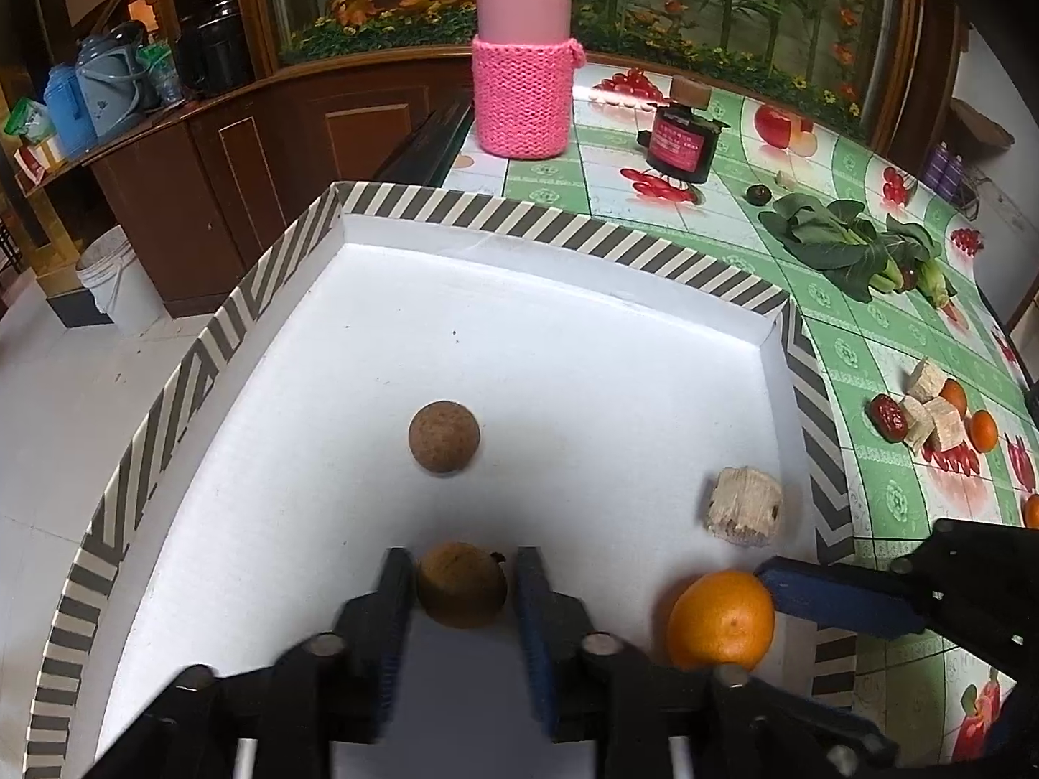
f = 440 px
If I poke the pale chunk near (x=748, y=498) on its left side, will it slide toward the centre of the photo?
no

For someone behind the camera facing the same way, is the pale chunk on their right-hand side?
yes

